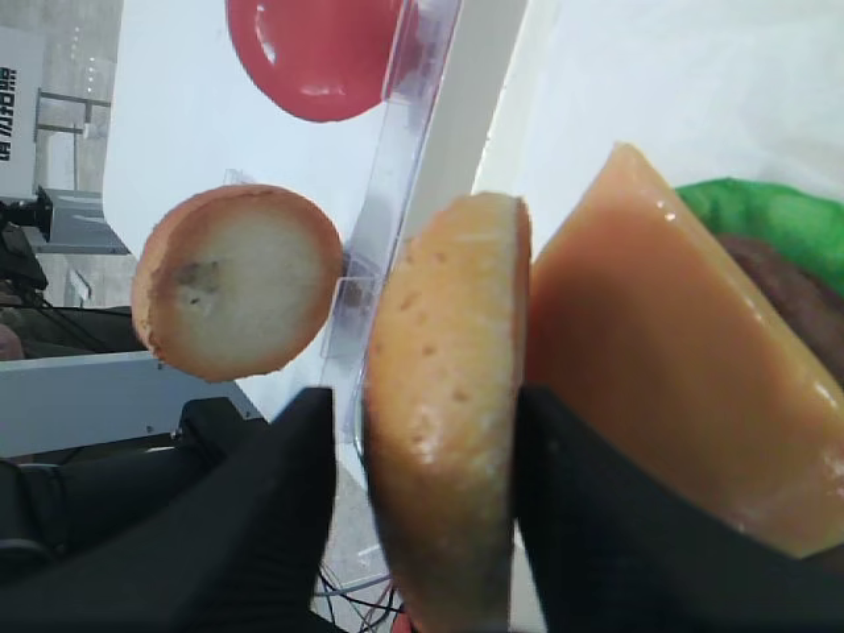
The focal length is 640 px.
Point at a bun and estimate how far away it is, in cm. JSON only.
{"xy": [241, 264], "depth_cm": 27.7}
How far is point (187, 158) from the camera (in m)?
0.469
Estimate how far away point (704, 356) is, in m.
0.128
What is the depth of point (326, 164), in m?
0.343
